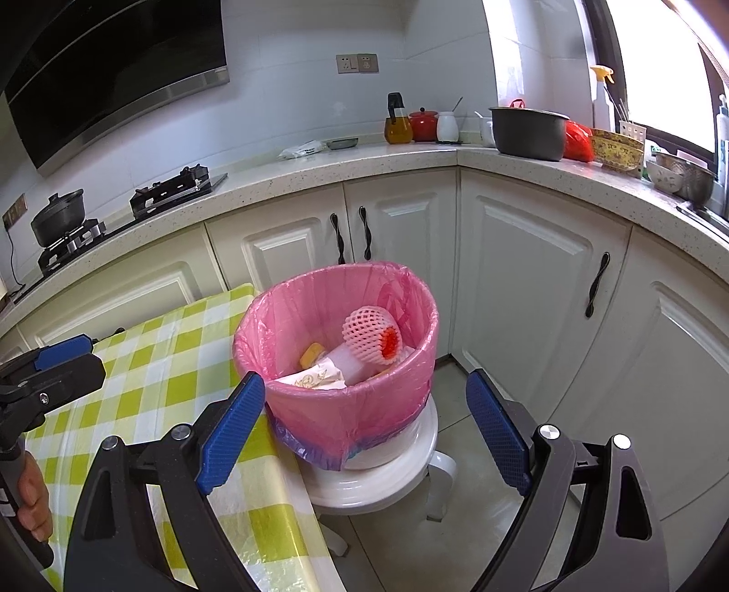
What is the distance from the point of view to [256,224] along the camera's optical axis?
0.520m

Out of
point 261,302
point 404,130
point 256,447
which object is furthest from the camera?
point 404,130

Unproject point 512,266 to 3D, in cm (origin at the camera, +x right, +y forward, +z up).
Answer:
(33.0, 57.0, 7.8)

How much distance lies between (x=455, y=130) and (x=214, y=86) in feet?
2.875

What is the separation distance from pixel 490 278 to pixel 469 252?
0.093 m

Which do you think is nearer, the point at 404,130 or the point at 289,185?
the point at 289,185

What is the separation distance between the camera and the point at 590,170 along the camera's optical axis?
0.375m

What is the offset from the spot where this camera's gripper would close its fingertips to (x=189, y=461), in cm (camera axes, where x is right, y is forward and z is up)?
(-5.2, -7.0, -1.0)

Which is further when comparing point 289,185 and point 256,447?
point 289,185

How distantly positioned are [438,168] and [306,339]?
1.602 feet

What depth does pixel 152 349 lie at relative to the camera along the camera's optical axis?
40.6cm

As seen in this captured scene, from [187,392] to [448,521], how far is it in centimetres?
72.7

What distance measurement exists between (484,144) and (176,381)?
2.877ft

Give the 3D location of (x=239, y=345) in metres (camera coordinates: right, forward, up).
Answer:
(-0.140, 0.287, -0.049)

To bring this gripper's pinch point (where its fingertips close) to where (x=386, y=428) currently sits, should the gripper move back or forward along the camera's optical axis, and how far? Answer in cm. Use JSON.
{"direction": "forward", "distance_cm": 14.5}

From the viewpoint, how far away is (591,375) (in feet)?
1.355

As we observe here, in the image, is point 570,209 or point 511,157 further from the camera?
point 511,157

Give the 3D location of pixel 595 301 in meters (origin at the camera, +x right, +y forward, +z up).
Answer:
(0.409, 0.377, -0.001)

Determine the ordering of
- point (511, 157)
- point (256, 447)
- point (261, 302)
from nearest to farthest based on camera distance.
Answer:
point (256, 447)
point (261, 302)
point (511, 157)

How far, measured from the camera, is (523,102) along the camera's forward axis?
582mm

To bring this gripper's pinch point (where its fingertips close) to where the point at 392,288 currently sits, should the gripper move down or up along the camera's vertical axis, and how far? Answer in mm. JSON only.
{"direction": "up", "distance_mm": 54}

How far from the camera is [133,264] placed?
1.430 ft

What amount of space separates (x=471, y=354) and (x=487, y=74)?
2.959 feet

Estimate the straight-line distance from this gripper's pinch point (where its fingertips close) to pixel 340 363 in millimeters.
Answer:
268

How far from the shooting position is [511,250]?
1.818 ft

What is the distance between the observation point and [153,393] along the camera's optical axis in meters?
0.318

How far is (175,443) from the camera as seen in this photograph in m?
0.062
